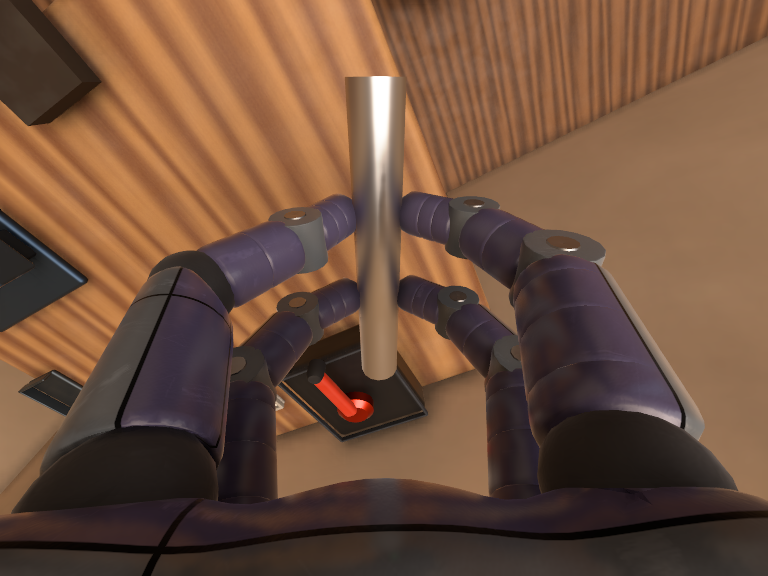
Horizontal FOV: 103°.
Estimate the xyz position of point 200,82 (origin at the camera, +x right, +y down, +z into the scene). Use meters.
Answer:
(-0.166, -0.186, 0.276)

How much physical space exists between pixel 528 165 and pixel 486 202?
3.435 ft

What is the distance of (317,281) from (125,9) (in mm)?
293

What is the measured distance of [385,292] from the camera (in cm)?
14.8

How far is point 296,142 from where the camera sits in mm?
307

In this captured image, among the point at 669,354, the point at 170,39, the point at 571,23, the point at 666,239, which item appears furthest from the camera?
the point at 571,23

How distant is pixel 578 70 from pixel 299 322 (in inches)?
48.76

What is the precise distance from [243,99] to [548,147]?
1056 millimetres

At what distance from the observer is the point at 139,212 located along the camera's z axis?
0.342 meters

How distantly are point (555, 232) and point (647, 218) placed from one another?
2.260 feet

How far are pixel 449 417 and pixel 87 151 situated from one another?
0.548m

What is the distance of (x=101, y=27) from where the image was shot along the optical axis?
253 mm

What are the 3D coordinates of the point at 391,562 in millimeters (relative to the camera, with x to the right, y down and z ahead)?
(1, 22, 24)

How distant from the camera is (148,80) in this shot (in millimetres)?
274

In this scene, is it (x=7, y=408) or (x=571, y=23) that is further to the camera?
(x=7, y=408)

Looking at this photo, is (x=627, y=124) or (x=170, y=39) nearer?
(x=170, y=39)

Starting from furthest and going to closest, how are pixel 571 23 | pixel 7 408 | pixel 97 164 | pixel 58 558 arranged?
pixel 7 408, pixel 571 23, pixel 97 164, pixel 58 558

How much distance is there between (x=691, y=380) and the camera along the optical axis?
1.208 ft

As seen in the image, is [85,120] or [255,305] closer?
[85,120]

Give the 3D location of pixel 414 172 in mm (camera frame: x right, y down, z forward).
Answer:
(33, -124, 327)

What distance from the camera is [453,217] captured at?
116mm

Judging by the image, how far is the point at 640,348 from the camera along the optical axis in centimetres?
5.3

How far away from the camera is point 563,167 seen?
2.906 feet
